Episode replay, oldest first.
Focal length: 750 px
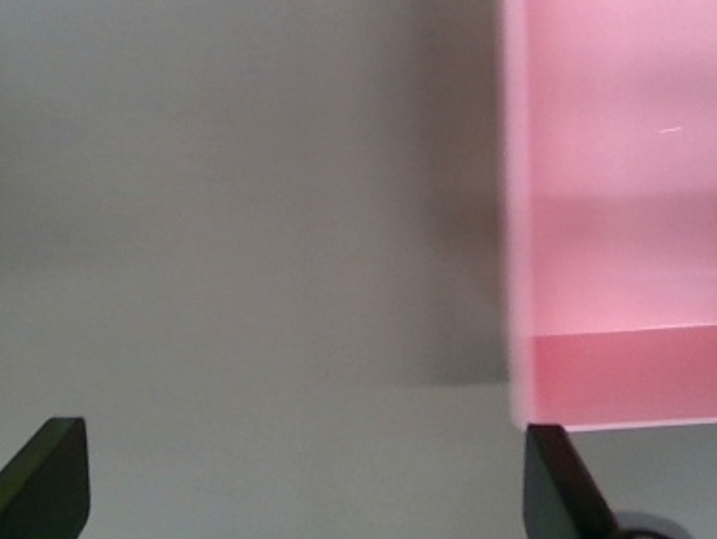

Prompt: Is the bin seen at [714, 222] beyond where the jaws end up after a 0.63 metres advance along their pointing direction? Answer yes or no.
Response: No.

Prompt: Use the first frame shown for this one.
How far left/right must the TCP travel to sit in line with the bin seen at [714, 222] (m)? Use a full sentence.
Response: The off-center distance of the bin seen at [714, 222] from the gripper centerline is 0.265 metres right.

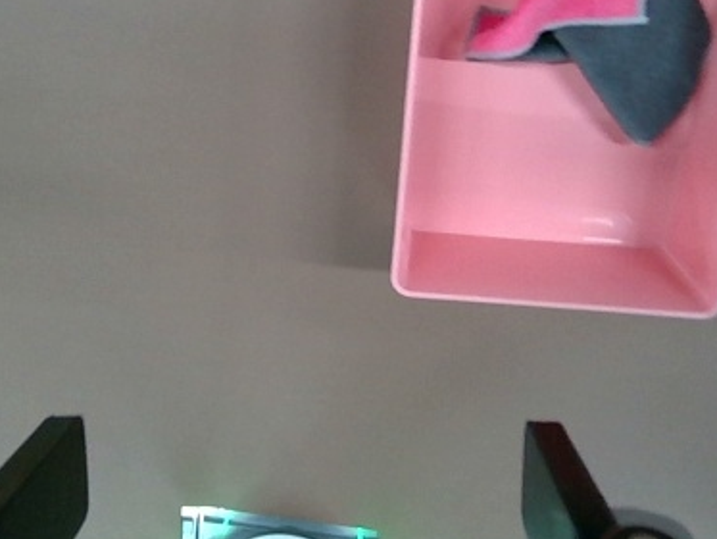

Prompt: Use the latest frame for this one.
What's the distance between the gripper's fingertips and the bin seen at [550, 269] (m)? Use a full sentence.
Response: Measured at the fingertips, my distance to the bin seen at [550, 269] is 0.449 metres.

